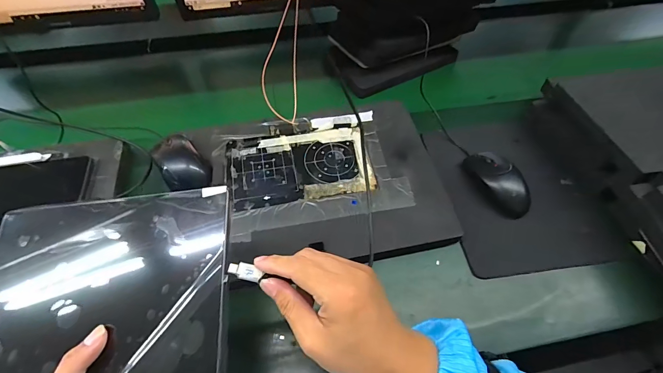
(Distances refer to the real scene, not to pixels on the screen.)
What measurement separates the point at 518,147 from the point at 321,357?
0.472 metres

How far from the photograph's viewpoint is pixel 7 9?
611 millimetres

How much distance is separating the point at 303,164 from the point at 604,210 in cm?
43.0

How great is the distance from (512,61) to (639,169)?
14.86 inches

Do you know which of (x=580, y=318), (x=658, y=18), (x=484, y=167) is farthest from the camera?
(x=658, y=18)

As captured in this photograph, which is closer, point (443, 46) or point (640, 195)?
point (640, 195)

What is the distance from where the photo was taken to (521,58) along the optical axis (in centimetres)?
73.2

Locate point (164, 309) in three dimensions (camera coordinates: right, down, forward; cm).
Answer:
(-14.1, 10.4, 27.9)

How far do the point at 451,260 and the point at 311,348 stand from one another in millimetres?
256

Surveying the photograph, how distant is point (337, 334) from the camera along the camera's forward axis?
0.808 ft

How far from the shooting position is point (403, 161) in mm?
492

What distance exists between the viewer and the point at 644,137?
1.424 feet

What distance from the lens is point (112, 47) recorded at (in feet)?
2.478

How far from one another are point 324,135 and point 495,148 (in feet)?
0.948

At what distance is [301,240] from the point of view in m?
0.431

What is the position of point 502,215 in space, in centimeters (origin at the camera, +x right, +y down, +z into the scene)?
(25.0, 4.2, 48.2)

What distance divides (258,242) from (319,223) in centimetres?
8.3

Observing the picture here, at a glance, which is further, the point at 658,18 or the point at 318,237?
the point at 658,18

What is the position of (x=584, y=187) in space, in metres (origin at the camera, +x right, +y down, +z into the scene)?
(0.364, 0.001, 0.476)

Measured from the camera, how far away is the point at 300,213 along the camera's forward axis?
1.476 feet

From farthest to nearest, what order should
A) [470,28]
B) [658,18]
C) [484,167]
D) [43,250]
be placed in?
[658,18]
[470,28]
[484,167]
[43,250]

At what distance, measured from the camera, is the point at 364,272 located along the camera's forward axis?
0.274m

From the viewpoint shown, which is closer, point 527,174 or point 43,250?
point 43,250
